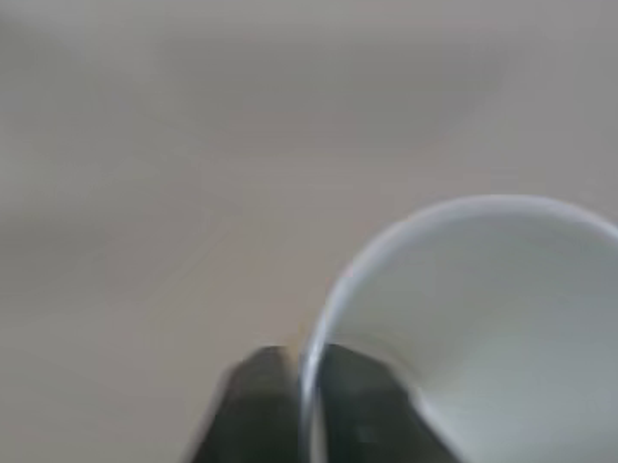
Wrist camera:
[request] Looking at this photo, what's the depth of pixel (169, 121)?
a: 4.4in b: 7.1in c: 2.7in
[reply] b: 7.1in
[request] is pixel (296, 415) more distant from the lens than pixel (519, 386)
a: Yes b: No
[reply] b: No
[request] depth from camera for pixel (260, 369)
a: 11.4in b: 21.0in c: 3.4in d: 6.2in
[reply] c: 3.4in
[request] Could you tell me how far apart pixel (260, 369) and pixel (519, 386) really are?
a: 0.6in b: 1.3in c: 2.8in
[reply] c: 2.8in
[request] In terms of depth, which comes first from the camera: pixel (513, 389) or pixel (317, 62)?
a: pixel (317, 62) b: pixel (513, 389)
[reply] b: pixel (513, 389)
[request] Depth of pixel (472, 432) from the viewer?
a: 3.0in b: 5.6in
[reply] b: 5.6in
[request] Roughly how far is pixel (317, 62) from pixel (296, 415) in the actual scene?
a: 8.3in b: 5.5in
[reply] b: 5.5in
